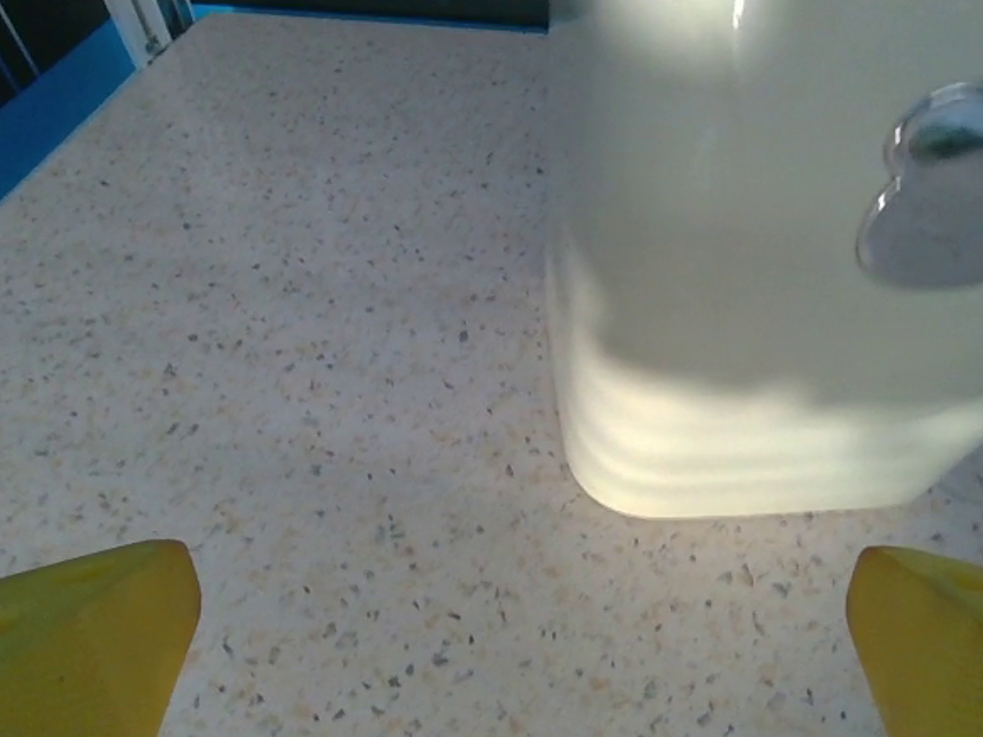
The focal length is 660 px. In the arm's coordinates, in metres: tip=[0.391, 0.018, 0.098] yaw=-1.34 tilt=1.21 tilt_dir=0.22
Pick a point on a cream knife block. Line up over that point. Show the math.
Cream knife block: pixel (781, 274)
Where the gripper would land: (512, 725)
Offset right in the picture ≈ 0.046 m
Offset up in the picture ≈ 0.051 m
Picture right, in the arm's axes = (cos(yaw), sin(yaw)) = (cos(-1.34), sin(-1.34)) = (0.229, -0.973)
Picture up, in the arm's axes = (-sin(yaw), cos(yaw)) = (0.973, 0.229)
Move = offset right × picture right + offset up × picture up = 0.046 × (0.229, -0.973) + 0.051 × (0.973, 0.229) = (0.060, -0.033) m
Target = tip + move = (0.391, 0.018) + (0.060, -0.033) = (0.451, -0.015) m
Distance to move = √(0.060² + (-0.033)²) = 0.068 m
Lined up before moving (within 0.02 m)? 0.068 ≥ 0.02, so no
